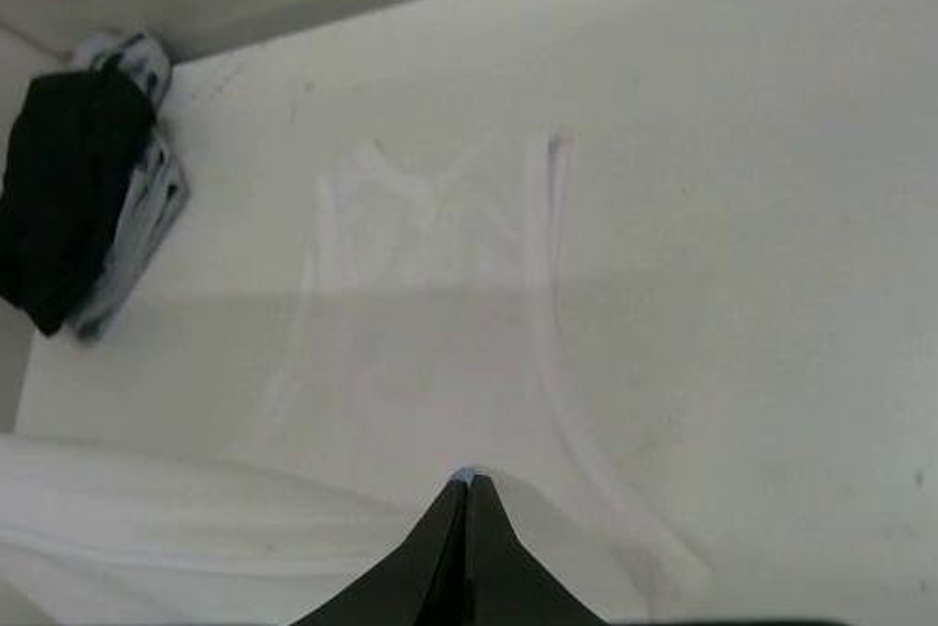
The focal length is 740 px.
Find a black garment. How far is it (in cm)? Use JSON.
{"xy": [77, 135], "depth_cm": 55.7}
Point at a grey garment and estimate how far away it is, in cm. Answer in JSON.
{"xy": [157, 195], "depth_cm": 55.2}
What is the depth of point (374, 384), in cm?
43.4
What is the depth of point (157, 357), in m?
0.55
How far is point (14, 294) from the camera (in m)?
0.59
